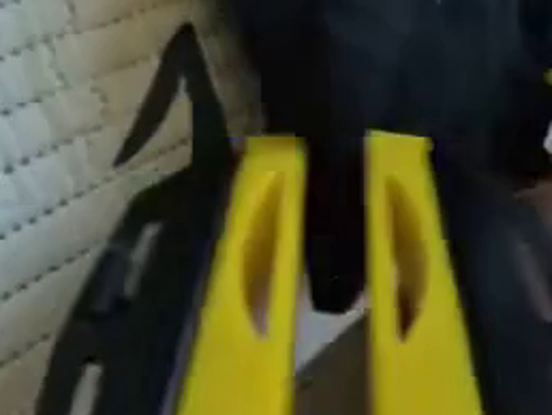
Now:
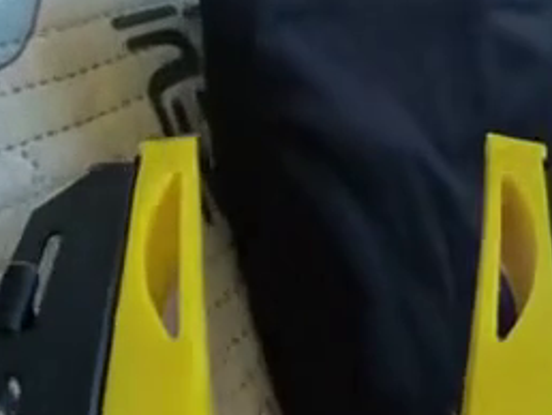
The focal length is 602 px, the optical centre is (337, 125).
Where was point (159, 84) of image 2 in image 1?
out of view
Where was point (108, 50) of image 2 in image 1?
out of view
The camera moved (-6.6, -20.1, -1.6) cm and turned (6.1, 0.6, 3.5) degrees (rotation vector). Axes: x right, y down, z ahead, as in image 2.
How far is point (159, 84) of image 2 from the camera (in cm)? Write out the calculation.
In image 1: out of view, so can't triangulate
Depth ≈ 18.8 cm
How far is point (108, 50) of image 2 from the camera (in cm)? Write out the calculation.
In image 1: out of view, so can't triangulate
Depth ≈ 17.7 cm
